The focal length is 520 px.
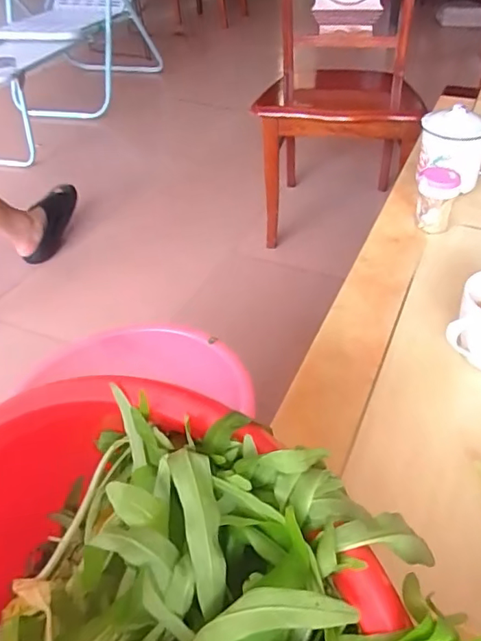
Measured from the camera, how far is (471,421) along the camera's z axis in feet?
1.623

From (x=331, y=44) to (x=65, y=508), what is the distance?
5.523 feet

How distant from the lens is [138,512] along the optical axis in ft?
0.783

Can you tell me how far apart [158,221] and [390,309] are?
50.96 inches

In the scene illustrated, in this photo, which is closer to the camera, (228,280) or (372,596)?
(372,596)

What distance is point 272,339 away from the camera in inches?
64.37

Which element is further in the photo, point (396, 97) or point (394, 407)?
point (396, 97)

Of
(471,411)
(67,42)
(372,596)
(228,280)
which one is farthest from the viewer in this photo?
(67,42)

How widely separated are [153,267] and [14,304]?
45.4cm

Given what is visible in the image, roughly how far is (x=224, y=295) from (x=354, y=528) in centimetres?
140.4

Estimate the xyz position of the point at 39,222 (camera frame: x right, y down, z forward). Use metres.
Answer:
(-0.615, -0.307, 1.637)

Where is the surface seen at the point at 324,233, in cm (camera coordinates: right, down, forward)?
(27.3, -28.0, 161.6)

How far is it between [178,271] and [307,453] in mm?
1405

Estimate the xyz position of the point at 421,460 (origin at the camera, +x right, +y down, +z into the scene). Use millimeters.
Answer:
(172, 131, 480)

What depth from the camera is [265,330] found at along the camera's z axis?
1.636 metres

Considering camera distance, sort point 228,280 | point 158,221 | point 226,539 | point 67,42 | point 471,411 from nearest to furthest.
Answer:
1. point 226,539
2. point 471,411
3. point 228,280
4. point 158,221
5. point 67,42

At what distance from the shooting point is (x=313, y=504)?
23.8 cm

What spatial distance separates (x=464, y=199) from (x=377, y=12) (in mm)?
1103

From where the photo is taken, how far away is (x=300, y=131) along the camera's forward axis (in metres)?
1.378

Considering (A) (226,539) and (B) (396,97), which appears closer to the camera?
(A) (226,539)

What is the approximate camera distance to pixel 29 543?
0.446 m

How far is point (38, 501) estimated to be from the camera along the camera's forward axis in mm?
439

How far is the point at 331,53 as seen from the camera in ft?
5.474
